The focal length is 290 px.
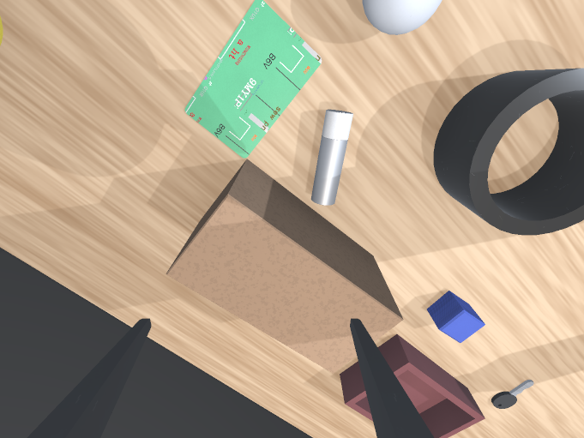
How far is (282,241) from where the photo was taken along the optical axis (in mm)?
161

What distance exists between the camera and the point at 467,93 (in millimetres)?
199

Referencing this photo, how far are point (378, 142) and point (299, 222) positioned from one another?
8.5cm

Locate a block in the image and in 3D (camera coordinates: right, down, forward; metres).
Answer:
[454,317], at (0.137, 0.083, 0.251)

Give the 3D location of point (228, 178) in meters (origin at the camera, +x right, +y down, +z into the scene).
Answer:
(-0.049, -0.031, 0.224)

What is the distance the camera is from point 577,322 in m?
0.289

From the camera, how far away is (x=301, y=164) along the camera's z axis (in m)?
0.220

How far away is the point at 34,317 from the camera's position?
51.9 centimetres

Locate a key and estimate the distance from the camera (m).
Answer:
[510,396], 0.330 m

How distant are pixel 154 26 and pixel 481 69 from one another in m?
0.212

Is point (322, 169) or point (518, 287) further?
point (518, 287)

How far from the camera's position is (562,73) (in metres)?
0.152

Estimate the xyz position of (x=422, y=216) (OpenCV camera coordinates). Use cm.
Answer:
(10.5, -0.2, 23.9)

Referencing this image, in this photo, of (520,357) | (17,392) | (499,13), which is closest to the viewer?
(499,13)

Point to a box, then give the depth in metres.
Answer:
(285, 270), 0.170 metres

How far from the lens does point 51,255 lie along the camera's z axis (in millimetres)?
253

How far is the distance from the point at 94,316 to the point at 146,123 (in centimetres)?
56.4

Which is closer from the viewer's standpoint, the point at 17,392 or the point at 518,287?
the point at 518,287

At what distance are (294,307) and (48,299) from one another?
608 mm

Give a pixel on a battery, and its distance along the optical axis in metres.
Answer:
(331,156), 0.199 metres

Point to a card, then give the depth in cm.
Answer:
(253,80), 19.4 cm

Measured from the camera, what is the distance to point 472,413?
0.297m

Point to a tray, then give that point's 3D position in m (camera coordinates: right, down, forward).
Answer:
(419,393), at (0.141, 0.192, 0.329)
